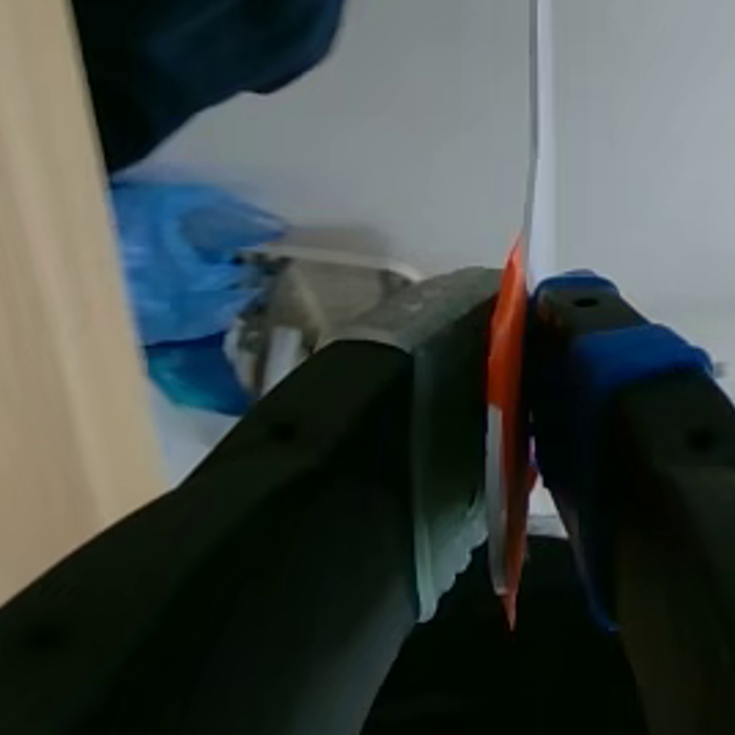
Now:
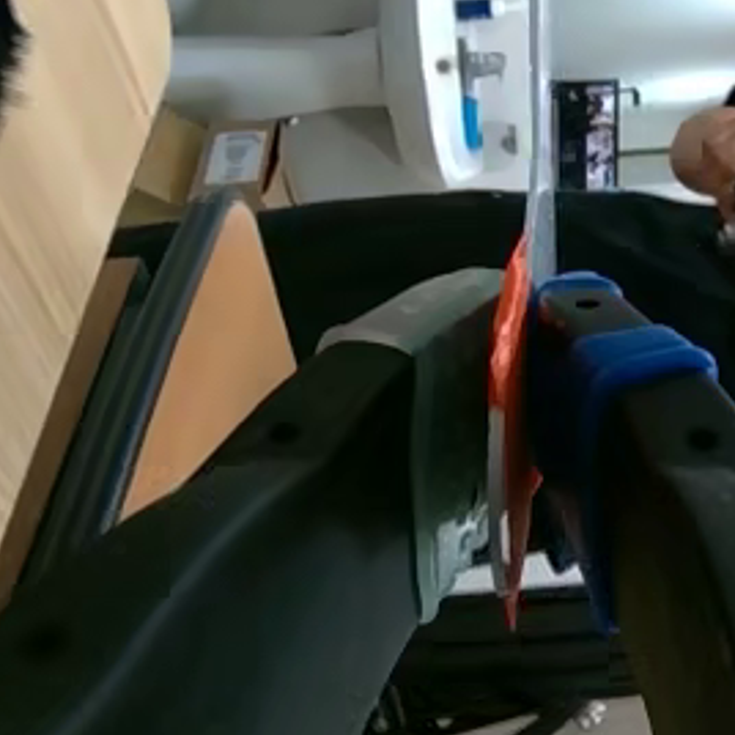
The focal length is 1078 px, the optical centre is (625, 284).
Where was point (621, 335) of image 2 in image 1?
on the gripper
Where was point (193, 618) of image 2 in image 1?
on the gripper
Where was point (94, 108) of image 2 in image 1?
out of view
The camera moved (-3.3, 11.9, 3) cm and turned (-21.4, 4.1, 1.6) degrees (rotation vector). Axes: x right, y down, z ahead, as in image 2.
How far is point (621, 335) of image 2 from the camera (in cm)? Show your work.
Match in image 1: it moves with the camera, so can't triangulate
Depth by eye ~ 10.8 cm
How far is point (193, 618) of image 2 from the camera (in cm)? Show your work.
Match in image 1: it moves with the camera, so can't triangulate
Depth by eye ~ 6.7 cm
